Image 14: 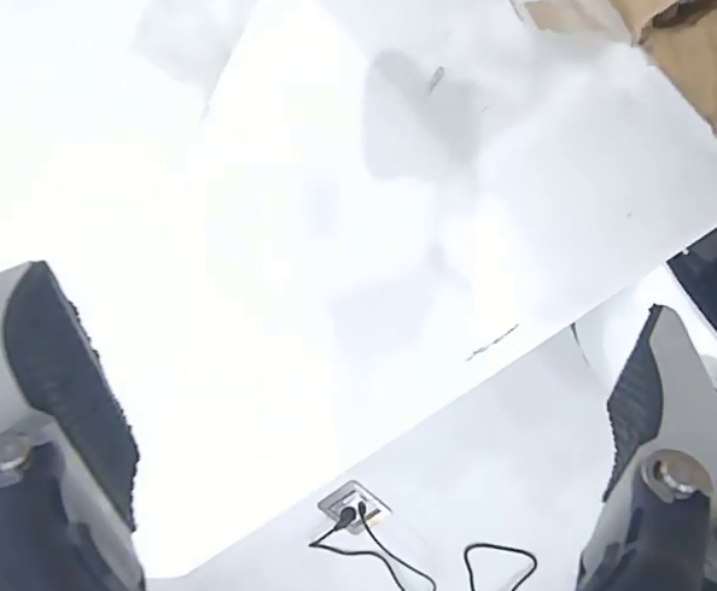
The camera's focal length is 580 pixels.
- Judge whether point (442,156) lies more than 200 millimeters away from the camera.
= Yes.
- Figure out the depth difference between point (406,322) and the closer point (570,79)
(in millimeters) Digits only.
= 68
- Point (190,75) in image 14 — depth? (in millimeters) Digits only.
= 279
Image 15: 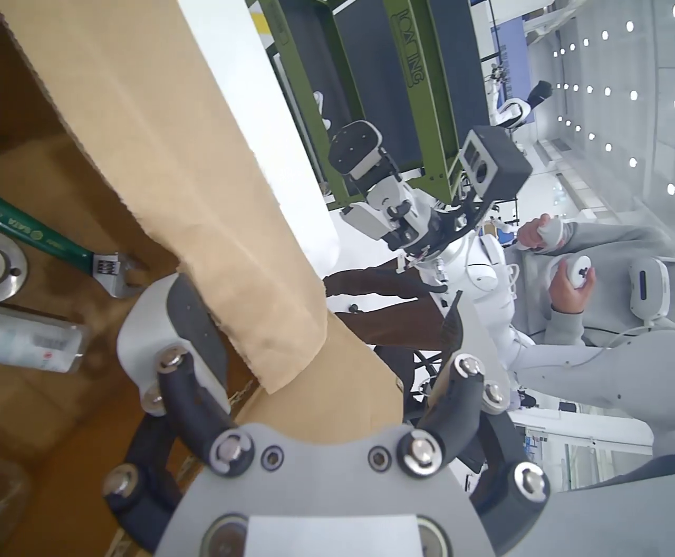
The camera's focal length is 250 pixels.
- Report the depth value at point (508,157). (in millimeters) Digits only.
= 205
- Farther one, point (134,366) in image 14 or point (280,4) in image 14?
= point (134,366) in image 14
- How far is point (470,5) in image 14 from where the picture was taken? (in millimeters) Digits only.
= 251
